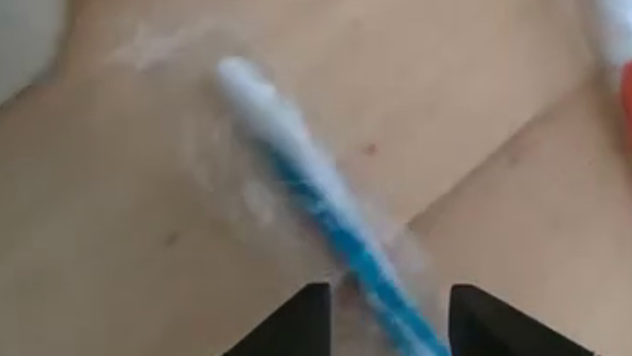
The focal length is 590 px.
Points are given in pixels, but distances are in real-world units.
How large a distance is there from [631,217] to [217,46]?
0.105 metres

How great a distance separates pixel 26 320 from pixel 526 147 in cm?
11.0

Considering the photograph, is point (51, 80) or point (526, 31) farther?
point (526, 31)

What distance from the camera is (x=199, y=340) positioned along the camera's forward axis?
0.115 metres

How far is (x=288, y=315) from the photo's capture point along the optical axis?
0.294 feet

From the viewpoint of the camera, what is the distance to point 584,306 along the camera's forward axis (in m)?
0.135

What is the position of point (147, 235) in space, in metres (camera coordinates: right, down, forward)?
(-0.033, 0.011, 0.114)

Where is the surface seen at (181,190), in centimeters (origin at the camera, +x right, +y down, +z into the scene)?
(-2.6, 0.3, 11.6)

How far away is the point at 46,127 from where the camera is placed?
0.364 ft

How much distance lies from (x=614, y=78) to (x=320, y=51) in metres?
0.073

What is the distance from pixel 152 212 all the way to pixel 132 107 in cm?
2.0

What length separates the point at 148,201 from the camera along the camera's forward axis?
0.376ft

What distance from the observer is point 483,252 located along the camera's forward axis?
0.130m

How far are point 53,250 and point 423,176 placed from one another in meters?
0.076

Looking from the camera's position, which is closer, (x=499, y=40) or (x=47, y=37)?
(x=47, y=37)

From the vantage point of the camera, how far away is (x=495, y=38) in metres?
0.133

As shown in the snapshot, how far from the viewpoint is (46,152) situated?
0.111 metres

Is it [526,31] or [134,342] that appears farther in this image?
[526,31]

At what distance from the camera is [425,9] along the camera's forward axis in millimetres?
130

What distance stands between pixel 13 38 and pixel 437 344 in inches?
4.01

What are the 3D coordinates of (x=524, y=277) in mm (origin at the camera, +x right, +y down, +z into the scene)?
(48, 23, 132)
